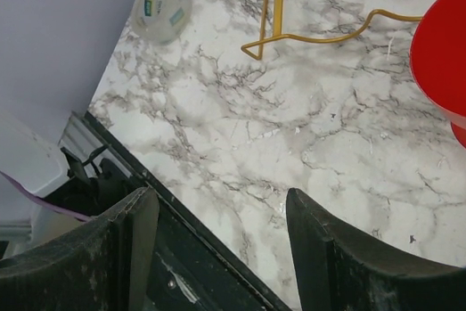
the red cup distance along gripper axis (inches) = 4
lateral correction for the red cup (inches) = 6 right
